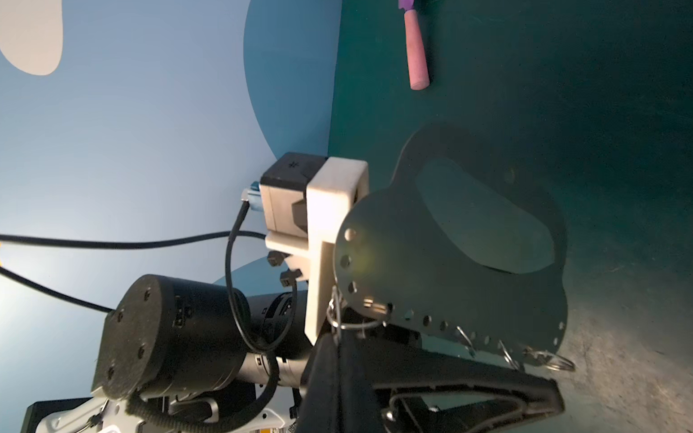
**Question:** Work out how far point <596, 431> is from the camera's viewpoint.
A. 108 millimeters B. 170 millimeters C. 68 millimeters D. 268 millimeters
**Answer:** D

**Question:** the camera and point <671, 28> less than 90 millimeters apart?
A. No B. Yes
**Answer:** A

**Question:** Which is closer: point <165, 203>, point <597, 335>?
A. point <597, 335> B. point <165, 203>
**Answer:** A

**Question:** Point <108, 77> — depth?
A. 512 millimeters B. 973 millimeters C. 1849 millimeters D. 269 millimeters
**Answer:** A

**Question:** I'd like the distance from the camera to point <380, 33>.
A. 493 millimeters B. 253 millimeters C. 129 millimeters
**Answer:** A

